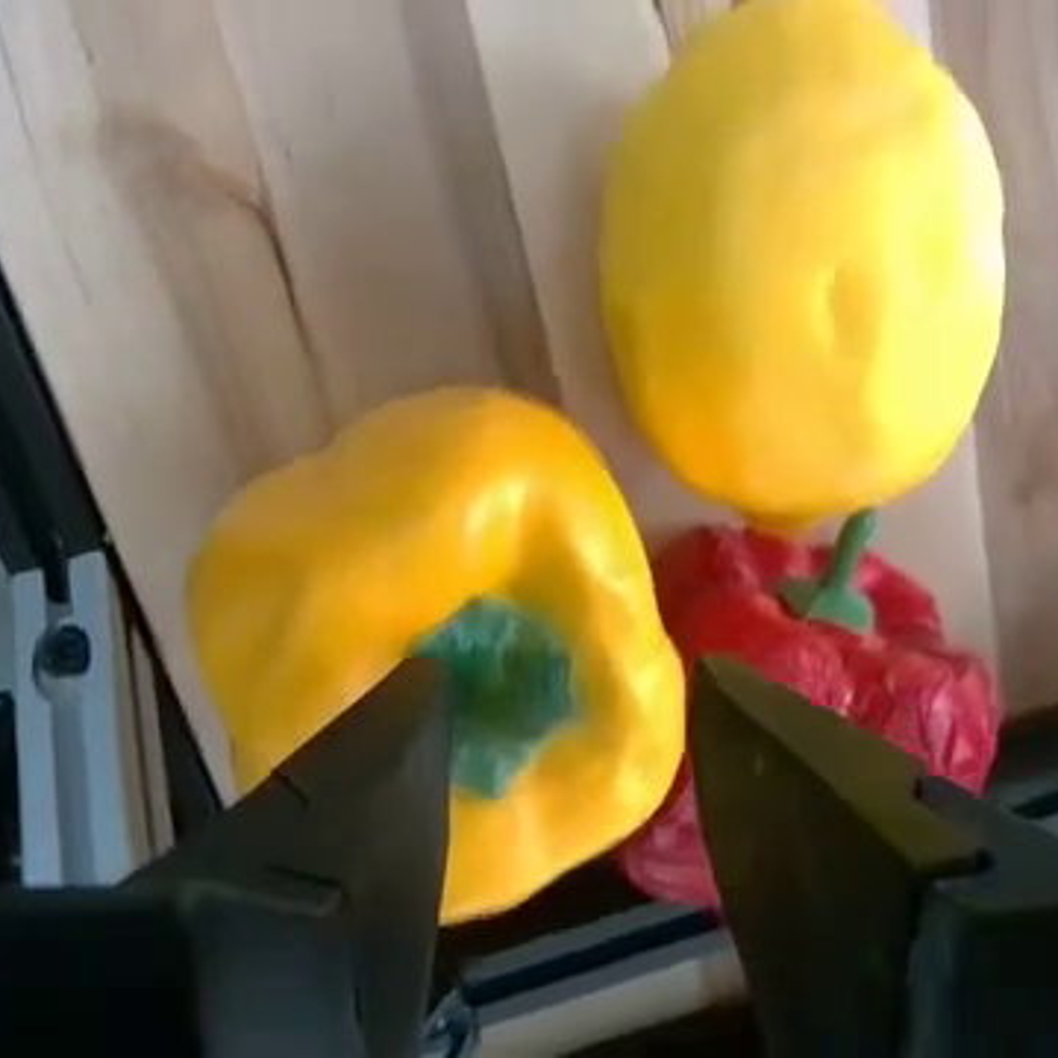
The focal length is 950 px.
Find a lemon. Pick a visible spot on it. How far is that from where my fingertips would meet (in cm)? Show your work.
Where the fingertips would meet: at (594, 694), depth ≈ 10.9 cm
Lemon: at (806, 251), depth ≈ 13.3 cm
Ahead = object depth - fingertip depth = 13.3 - 10.9 = 2.4 cm
Right of the fingertips ≈ 3.2 cm
Down from the fingertips ≈ -5.8 cm
Straight-line distance = sqrt(ahead^2 + right^2 + down^2) = sqrt(2.4^2 + 3.2^2 + (-5.8)^2) = 7.0 cm
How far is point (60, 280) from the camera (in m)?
0.176
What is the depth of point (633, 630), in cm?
13.1
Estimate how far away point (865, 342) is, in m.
0.138
